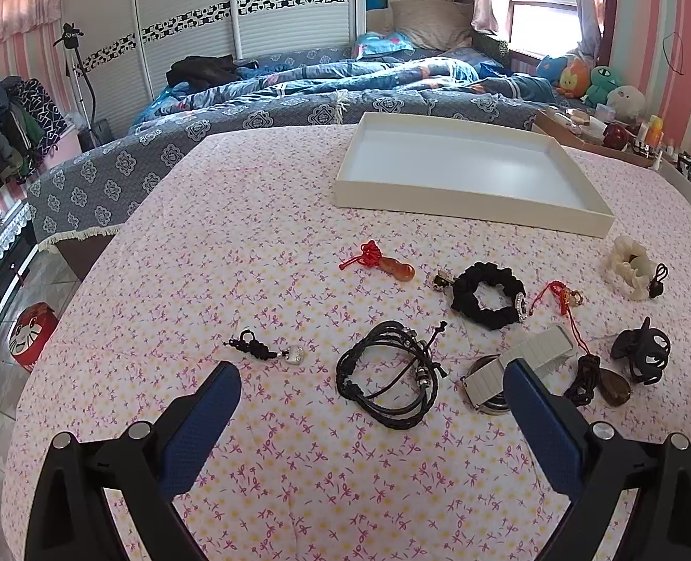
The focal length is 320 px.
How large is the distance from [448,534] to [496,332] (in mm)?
152

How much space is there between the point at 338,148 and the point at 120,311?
366 mm

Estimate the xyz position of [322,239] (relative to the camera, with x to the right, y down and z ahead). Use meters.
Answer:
(-0.022, -0.040, 0.308)

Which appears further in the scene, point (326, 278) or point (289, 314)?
point (326, 278)

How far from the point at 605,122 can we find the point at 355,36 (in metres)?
2.179

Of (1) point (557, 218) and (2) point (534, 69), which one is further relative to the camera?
(2) point (534, 69)

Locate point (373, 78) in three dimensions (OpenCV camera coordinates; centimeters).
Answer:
(10.6, -87.9, 119.6)

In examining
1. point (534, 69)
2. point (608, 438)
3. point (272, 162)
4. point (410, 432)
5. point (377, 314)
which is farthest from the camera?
point (534, 69)

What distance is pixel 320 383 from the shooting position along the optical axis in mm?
207

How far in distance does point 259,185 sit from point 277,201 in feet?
0.173

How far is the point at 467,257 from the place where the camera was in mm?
281

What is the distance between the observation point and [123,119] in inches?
91.44

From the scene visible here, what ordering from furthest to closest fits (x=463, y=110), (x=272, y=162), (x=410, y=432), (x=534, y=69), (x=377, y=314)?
(x=534, y=69) > (x=463, y=110) > (x=272, y=162) > (x=377, y=314) > (x=410, y=432)

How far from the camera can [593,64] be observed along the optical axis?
0.840m

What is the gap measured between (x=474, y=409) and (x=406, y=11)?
2.821 meters

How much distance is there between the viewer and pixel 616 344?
19.5cm

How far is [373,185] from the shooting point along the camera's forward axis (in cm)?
31.1

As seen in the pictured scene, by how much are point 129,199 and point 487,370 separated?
42.81 inches

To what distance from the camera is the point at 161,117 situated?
4.669 ft

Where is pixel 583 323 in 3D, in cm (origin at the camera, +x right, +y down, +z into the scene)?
(20.4, 3.9, 22.0)

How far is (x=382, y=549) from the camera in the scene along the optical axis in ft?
0.428

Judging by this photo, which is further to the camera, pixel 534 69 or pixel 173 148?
pixel 534 69

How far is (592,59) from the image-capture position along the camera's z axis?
2.807ft
